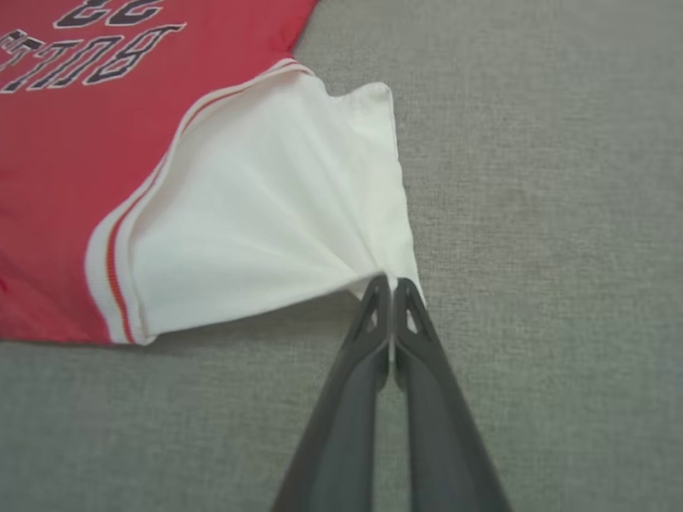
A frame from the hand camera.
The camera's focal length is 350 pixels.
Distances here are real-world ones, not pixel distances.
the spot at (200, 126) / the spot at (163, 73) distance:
0.065 m.
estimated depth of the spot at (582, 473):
0.099 m.
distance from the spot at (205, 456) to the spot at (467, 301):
0.103 m.
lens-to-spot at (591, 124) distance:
0.155 m.
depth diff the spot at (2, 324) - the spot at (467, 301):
0.033 m.
